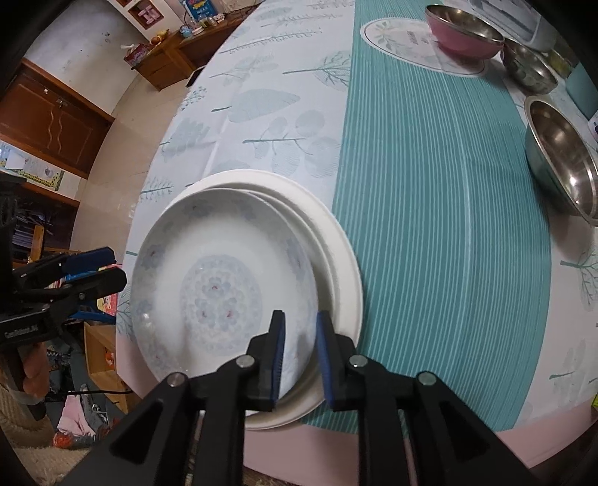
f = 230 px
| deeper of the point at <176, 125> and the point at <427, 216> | point at <176, 125> |
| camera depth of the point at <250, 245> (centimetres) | 17.1 |
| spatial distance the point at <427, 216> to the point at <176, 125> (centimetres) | 33.0 |
